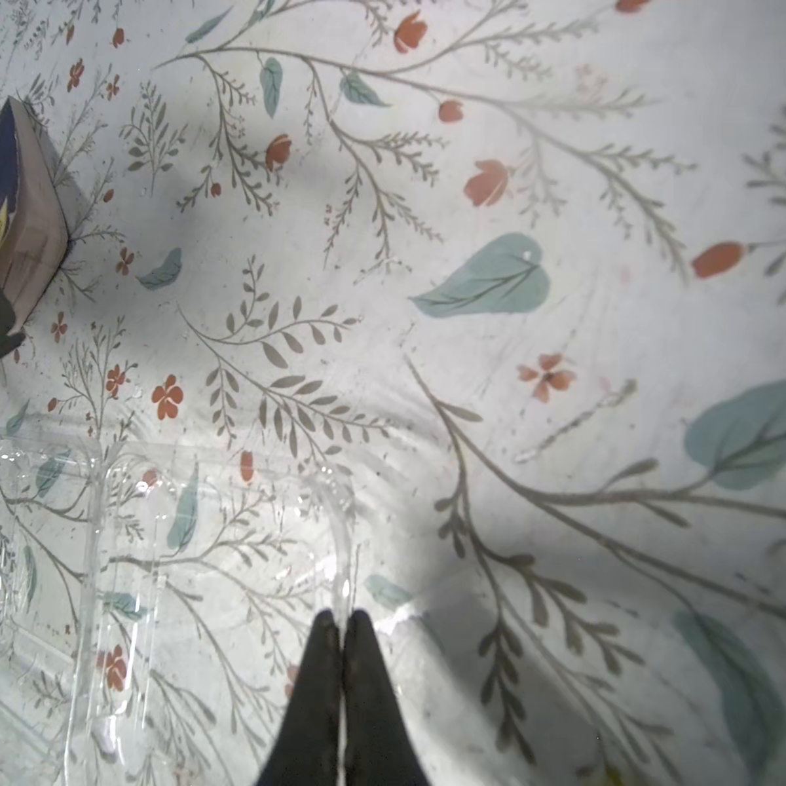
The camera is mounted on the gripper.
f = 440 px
What forward distance along the tool axis separates the fingertips from the dark blue book at column 9, row 203, in centimetres? Just the number.
17.0
What's the left-right and up-down distance between where the gripper is pointing and the dark blue book at column 9, row 203, in centimetres?
left by 17.0; up by 6.6
